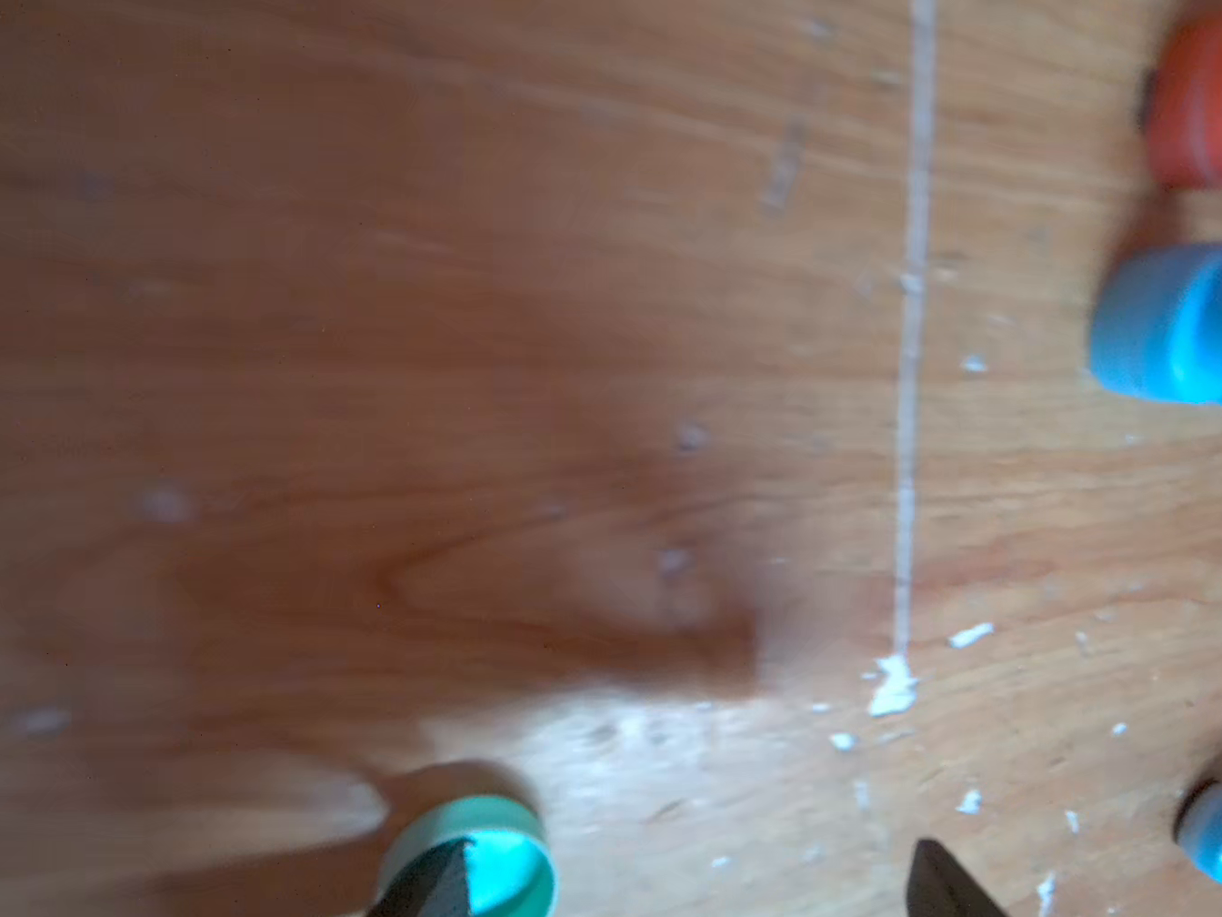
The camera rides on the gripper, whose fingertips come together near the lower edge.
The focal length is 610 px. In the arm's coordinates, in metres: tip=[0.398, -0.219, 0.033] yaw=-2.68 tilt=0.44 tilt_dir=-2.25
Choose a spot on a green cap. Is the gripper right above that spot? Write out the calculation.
Green cap: pixel (514, 895)
Going straight down, the gripper lands at: (645, 808)
Gap right in the image ≈ -0.024 m
Gap up in the image ≈ -0.008 m
Image right, in the arm's axes = (cos(yaw), sin(yaw)) = (cos(-2.68), sin(-2.68)) = (-0.895, -0.445)
Image up, in the arm's axes = (-sin(yaw), cos(yaw)) = (0.445, -0.895)
Move = gap right × image right + gap up × image up = -0.024 × (-0.895, -0.445) + (-0.008) × (0.445, -0.895) = (0.018, 0.018) m
Target = tip + move = (0.398, -0.219) + (0.018, 0.018) = (0.416, -0.201) m
Distance to move = √(0.018² + 0.018²) = 0.025 m
Lined up (within 0.02 m)? 0.025 ≥ 0.02, so no
